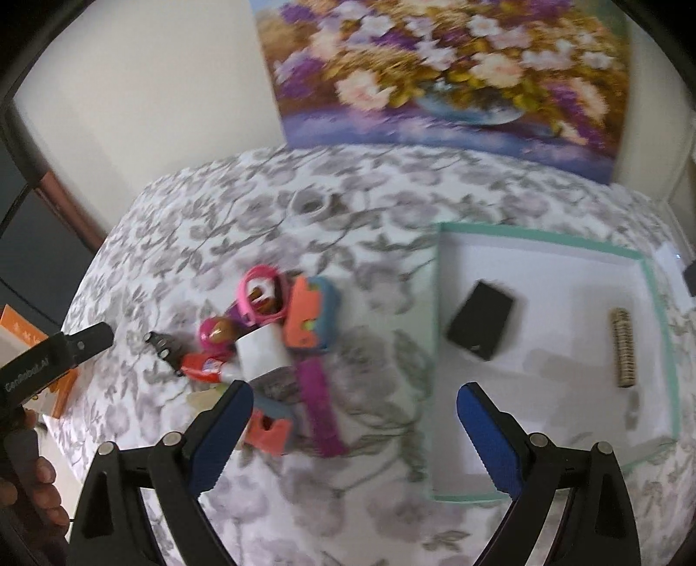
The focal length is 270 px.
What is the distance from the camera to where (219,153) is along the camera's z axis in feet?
1.53

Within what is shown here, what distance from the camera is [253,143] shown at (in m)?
0.44

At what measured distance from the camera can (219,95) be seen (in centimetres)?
35.3

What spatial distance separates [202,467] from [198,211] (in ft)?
1.43

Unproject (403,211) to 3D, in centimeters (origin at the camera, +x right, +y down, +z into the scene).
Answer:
(5.5, -10.5, 27.8)

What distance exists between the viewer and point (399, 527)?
14.8 cm

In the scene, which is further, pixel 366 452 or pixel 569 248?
pixel 569 248

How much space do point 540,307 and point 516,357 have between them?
2.29 inches

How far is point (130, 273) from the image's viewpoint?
0.35m

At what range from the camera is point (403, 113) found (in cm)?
32.1

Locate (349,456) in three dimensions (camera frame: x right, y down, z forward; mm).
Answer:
(-2, 114, 182)

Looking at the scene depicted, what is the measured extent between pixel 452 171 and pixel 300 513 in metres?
0.42

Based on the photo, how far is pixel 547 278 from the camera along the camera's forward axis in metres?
0.22

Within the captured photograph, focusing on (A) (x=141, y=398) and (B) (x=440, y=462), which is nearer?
(B) (x=440, y=462)

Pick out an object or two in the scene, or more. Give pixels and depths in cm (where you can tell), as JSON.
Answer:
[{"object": "black charger", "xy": [481, 320], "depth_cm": 18.3}, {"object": "teal-rimmed white tray", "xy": [442, 346], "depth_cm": 20.8}, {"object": "purple bar", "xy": [319, 405], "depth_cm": 19.7}, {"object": "white cube", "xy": [263, 355], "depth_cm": 20.6}, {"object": "patterned bar", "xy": [623, 346]}, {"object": "white tape roll", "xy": [309, 204], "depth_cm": 29.3}]

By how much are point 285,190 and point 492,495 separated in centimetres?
41.6

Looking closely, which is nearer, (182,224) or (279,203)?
(279,203)

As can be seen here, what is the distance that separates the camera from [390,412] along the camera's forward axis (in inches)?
7.65
